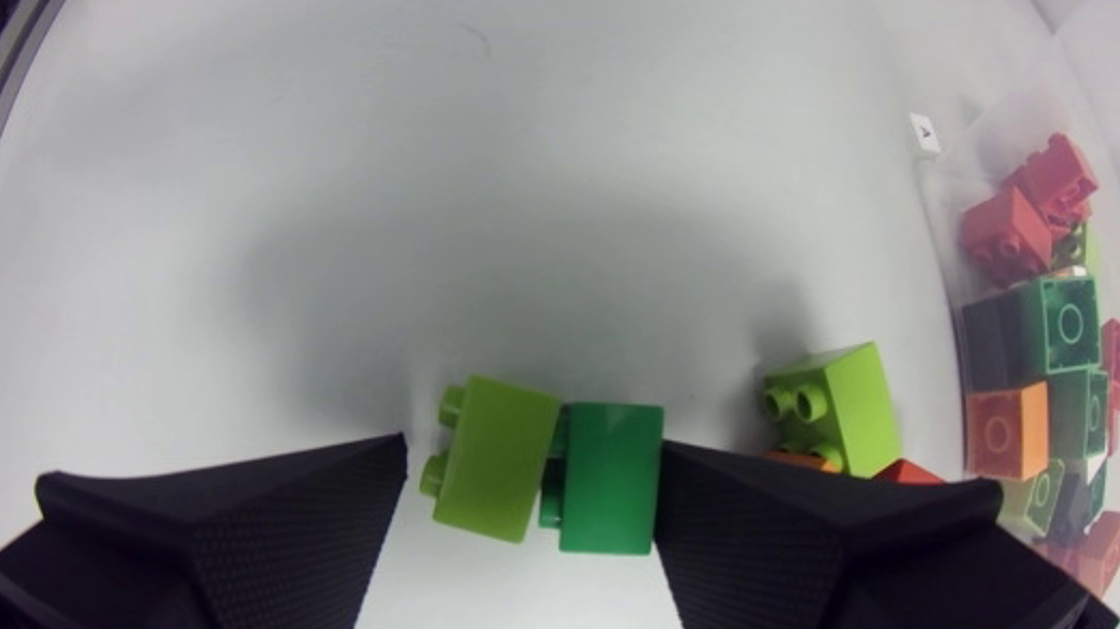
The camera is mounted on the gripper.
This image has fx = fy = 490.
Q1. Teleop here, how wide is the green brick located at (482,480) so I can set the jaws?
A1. 20 mm.

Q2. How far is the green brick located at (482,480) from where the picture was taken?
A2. 97 mm.

